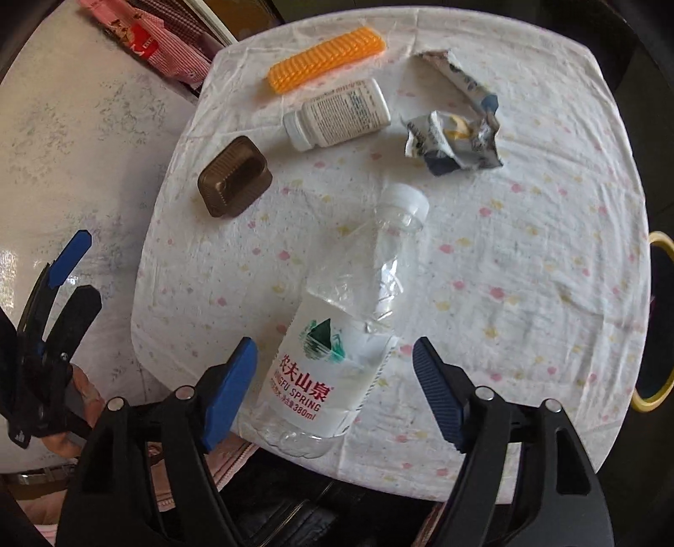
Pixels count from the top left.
[request] Estimate the depth separation of the point at 246,110 relative to the point at 490,273. Round it. Tell me briefly.
[reply] By about 4 in.
[request] How far is the point at 127,179 from where the picture was taken? Round it. Tell me briefly.
[reply] Roughly 24 in.
[request] Tell me the distance from the viewpoint to the point at 367,289. Round it. Answer in a sentence.
[reply] The point at 367,289 sits about 5 in away.
[request] How far are the point at 367,289 and the point at 246,110 from each other? Round it. Answer in a sentence.
[reply] My estimate is 11 in.
[request] Using depth, how far is the point at 362,320 from the point at 380,123? Round it. Answer in a sentence.
[reply] I'd say 6 in.
[request] Tell me the distance from the camera to the point at 362,320. Round it. Answer in a sentence.
[reply] I'd estimate 5 in.
[request] Is the point at 360,68 more remote from the camera than the point at 380,123?
[reply] Yes.
